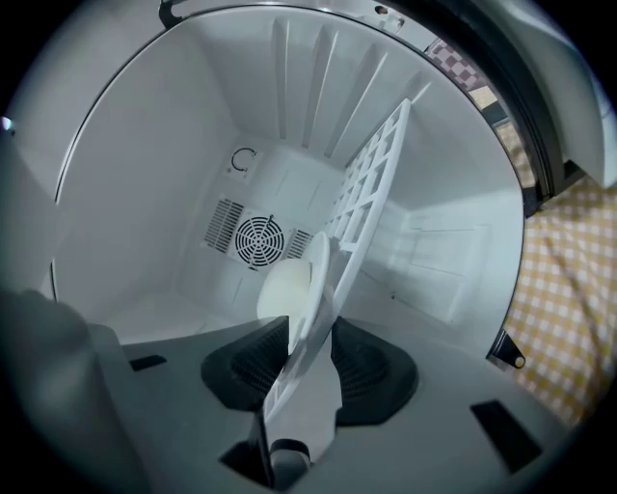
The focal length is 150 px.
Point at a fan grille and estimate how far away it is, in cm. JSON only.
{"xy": [256, 239], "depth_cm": 23.4}
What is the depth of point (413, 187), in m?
0.200
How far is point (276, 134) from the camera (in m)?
0.207
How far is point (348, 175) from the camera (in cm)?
20.4
